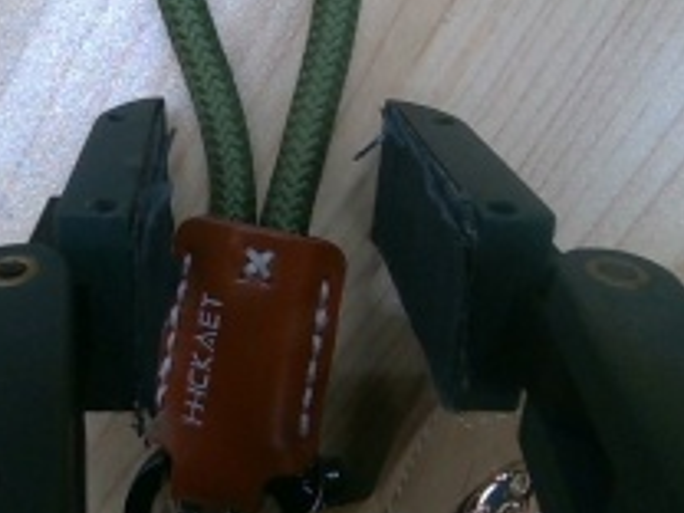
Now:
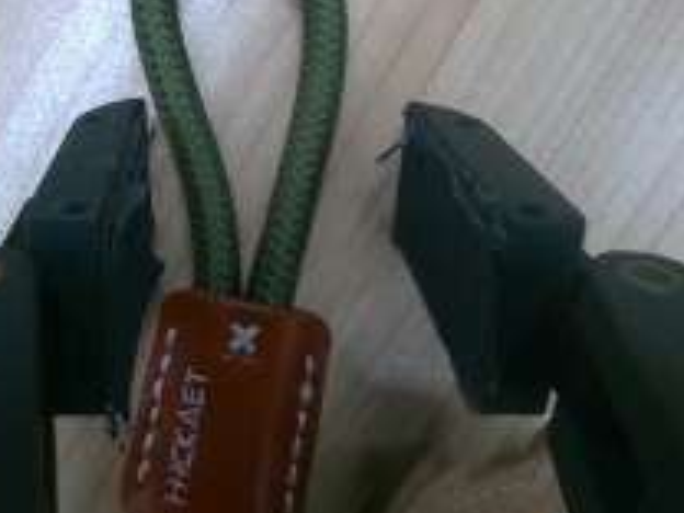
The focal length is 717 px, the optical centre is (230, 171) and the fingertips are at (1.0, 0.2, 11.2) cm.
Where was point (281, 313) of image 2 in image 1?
[296, 239]
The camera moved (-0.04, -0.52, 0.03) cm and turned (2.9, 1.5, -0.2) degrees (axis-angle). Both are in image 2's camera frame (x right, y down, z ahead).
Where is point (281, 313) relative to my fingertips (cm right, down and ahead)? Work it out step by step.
Same point in image 1: (296, 239)
Lens distortion: small
Corrected for the turn = (296, 239) rotated by (-2.9, -1.5, 0.2) degrees = (277, 276)
Parallax in y = 276 - 313 = -37 px
Pixels from centre = 276 - 171 = 105 px
Depth = (focal length * move down - pixels from centre * move ahead) / parallax = (717 * (-0.52) - 105 * 0.03) / (-37) = (-372.84 - 3.15) / (-37) = -375.99 / (-37) = 10.2 cm
Right of the camera = (x - centre x) * depth / focal length = (281 - 230) * 10.2 / 717 = 0.7 cm
Down from the camera = (y - centre y) * depth / focal length = (313 - 171) * 10.2 / 717 = 2.0 cm
From the fingertips = (right, down, depth) - fingertips = (0.7, 2.0, 10.2) - (1.0, 0.2, 11.2) = (-0.3, 1.8, -1.0) cm
Would closing now pinch that exact spot? maybe
